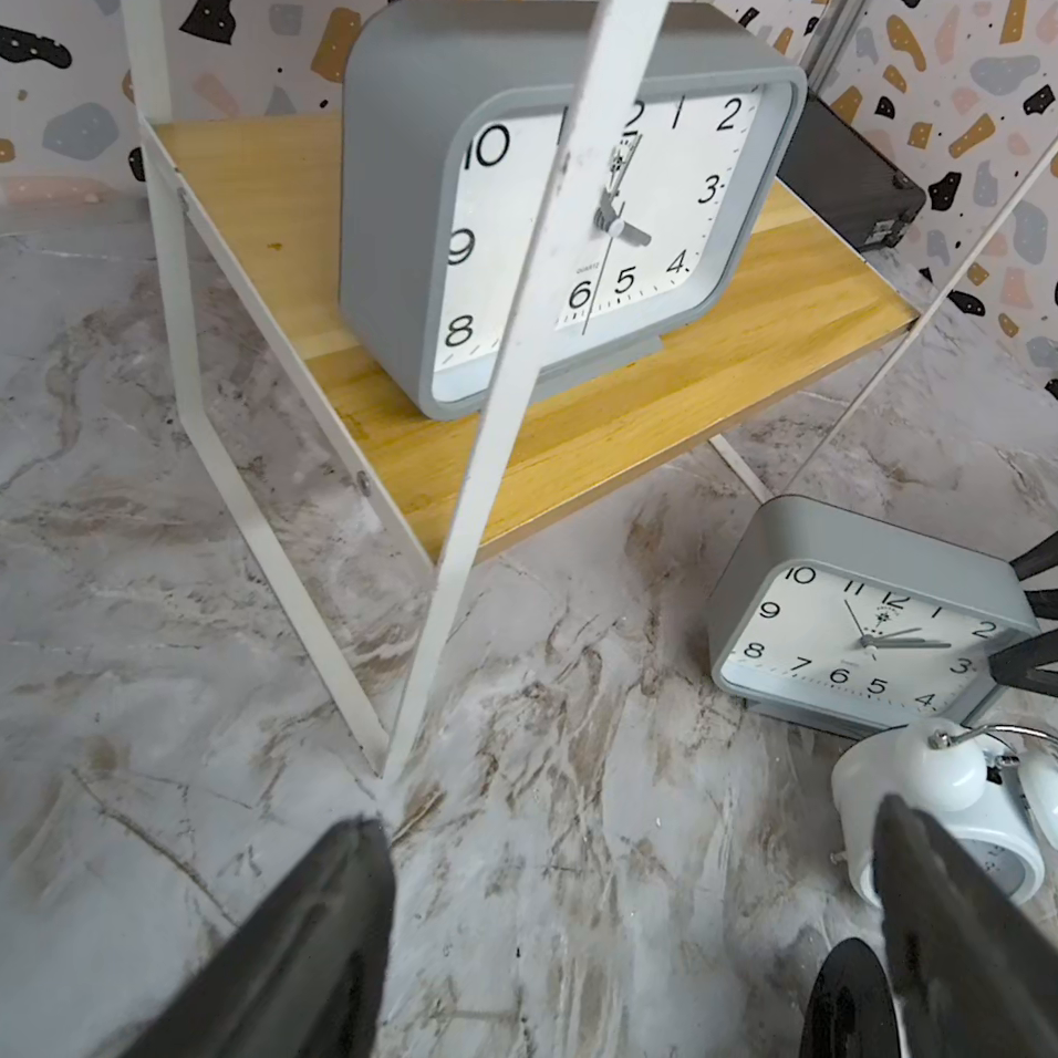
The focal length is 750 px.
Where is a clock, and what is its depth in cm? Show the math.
Pixel: (859, 615)
Endpoints: (718, 583), (987, 669)
Apparent size = sqrt((987 - 718)^2 + (669 - 583)^2) = 282 px
Actual size: about 13.7 cm
Distance from the camera = focal length * actual size / apparent size = 750 * 13.7 / 282 = 36.4 cm
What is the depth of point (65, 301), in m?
0.399
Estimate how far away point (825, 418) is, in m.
0.571
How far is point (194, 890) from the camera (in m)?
0.269
